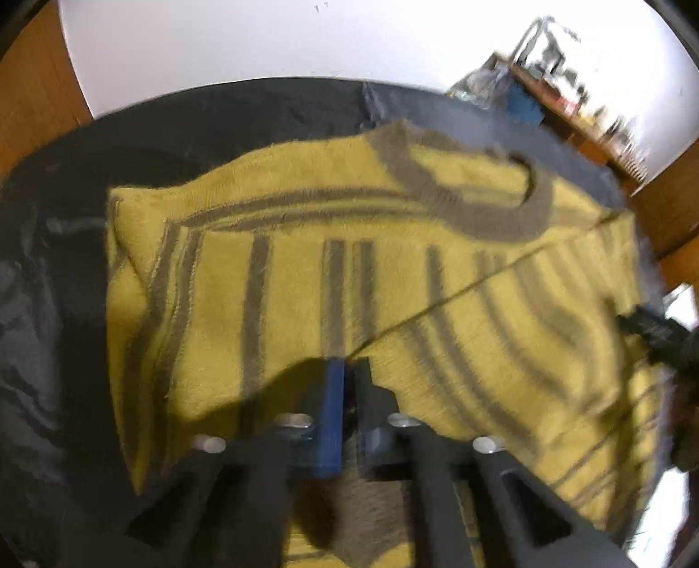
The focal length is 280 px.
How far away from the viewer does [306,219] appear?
15.1cm

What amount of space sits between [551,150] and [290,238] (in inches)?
15.05

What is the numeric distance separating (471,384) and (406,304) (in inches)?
2.10

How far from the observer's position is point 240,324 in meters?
0.123

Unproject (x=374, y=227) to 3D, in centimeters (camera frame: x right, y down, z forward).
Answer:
(1.4, -3.2, 15.6)

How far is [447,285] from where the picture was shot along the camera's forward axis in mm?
149

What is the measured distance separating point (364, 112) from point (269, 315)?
0.194 metres

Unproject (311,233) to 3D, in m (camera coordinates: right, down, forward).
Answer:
(-0.021, -0.027, 0.149)

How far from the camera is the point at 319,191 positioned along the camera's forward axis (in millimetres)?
156

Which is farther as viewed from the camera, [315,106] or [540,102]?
[540,102]

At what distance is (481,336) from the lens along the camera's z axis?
135 mm

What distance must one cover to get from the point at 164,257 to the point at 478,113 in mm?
343

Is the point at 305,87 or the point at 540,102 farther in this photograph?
the point at 540,102

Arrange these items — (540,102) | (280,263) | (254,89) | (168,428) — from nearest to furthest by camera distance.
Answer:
1. (168,428)
2. (280,263)
3. (254,89)
4. (540,102)

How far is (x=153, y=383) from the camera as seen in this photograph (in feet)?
0.337

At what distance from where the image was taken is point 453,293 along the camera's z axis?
0.148 m

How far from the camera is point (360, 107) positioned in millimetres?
214
